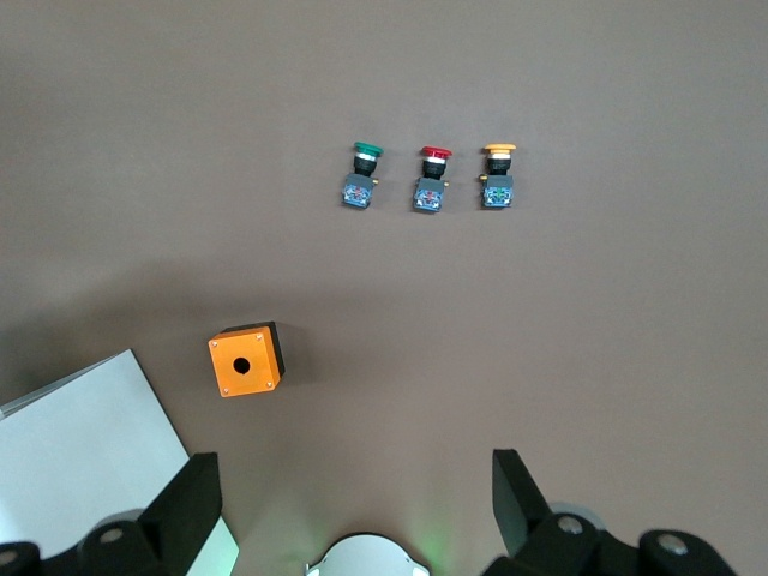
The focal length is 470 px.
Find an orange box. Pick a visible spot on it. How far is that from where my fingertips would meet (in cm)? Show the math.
Where the fingertips would meet: pixel (356, 458), depth ≈ 16.4 cm
Orange box: pixel (246, 354), depth ≈ 59.3 cm
Ahead = object depth - fingertip depth = 59.3 - 16.4 = 42.9 cm
Right of the fingertips ≈ -16.8 cm
Down from the fingertips ≈ 2.3 cm
Straight-line distance = √(ahead² + right² + down²) = √(42.9² + (-16.8)² + 2.3²) = 46.1 cm
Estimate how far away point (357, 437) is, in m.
0.680
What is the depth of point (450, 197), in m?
0.615
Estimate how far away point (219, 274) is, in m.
0.638
